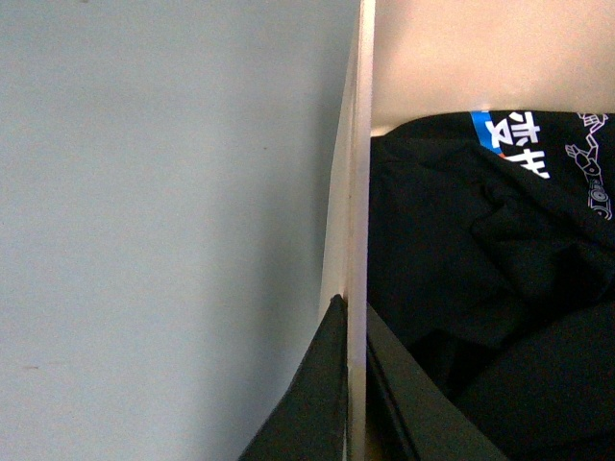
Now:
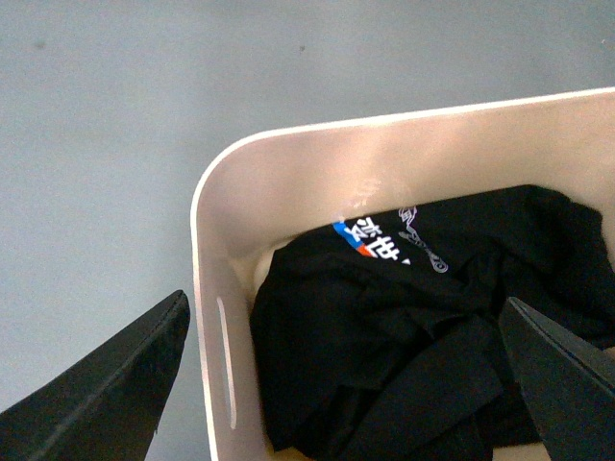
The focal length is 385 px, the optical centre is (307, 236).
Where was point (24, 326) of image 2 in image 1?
[88, 311]
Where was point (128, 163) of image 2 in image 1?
[184, 137]
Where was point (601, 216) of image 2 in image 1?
out of view
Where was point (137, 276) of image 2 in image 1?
[200, 259]
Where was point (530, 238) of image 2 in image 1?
out of view
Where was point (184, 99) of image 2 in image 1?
[241, 64]
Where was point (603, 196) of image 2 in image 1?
out of view
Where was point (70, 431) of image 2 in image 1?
on the gripper
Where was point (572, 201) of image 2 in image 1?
out of view
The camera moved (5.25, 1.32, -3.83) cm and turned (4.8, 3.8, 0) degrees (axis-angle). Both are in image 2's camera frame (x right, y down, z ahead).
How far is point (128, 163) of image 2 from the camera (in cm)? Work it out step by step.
In image 1: (184, 137)
Lens distortion: small
Without the rotation = (184, 137) rotated by (-4.8, -3.8, 0) degrees = (158, 169)
Parallax in x = 158 - 128 = 30 px
Pixels from centre = 158 - 307 = -149 px
Depth = (focal length * move right - pixels from centre * move ahead) / parallax = (385 * 5.25 - (-149) * (-3.83)) / 30 = (2021.25 - 570.67) / 30 = 1450.58 / 30 = 48.4 cm
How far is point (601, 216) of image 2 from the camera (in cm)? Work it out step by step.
In image 1: out of view, so can't triangulate
Depth by eye ~ 36.5 cm
